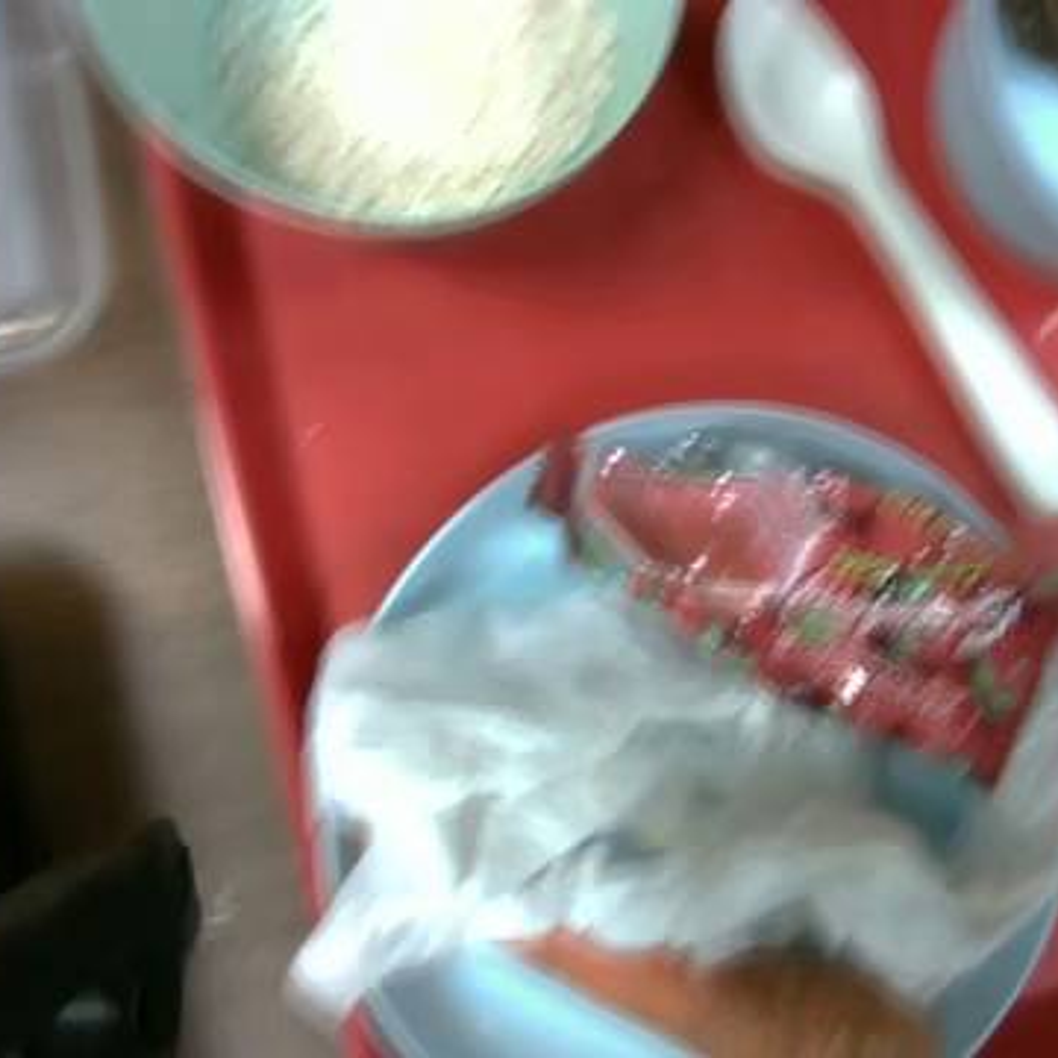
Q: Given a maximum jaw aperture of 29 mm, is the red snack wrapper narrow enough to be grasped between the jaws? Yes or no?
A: No.
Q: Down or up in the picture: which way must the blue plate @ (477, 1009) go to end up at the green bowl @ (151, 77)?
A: up
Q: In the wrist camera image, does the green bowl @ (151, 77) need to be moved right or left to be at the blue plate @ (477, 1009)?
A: right
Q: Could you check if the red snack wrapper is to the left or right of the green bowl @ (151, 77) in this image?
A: right
